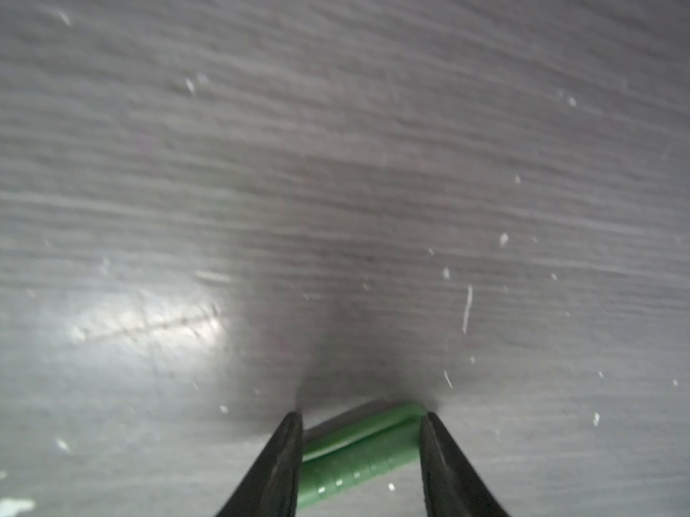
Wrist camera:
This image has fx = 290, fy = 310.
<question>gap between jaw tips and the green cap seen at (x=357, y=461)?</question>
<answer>1.6 centimeters</answer>
